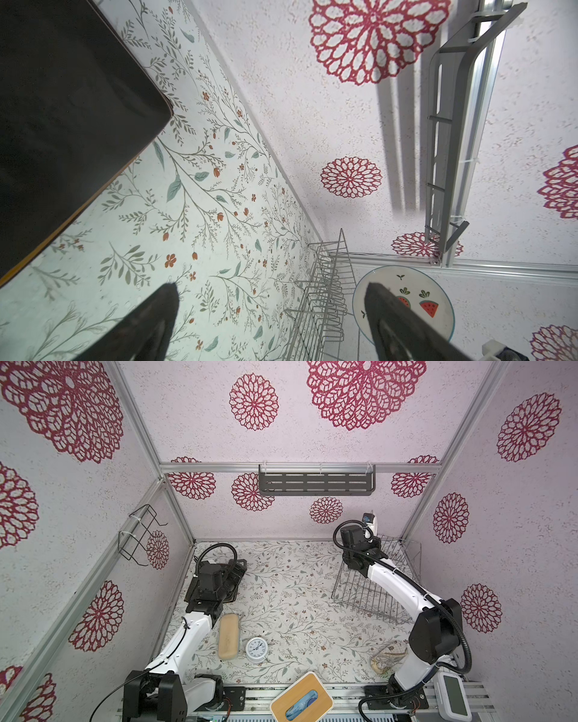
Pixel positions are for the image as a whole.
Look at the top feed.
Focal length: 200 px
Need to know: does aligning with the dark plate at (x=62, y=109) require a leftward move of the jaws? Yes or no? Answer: yes
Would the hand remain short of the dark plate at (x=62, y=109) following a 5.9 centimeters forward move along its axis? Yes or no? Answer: yes
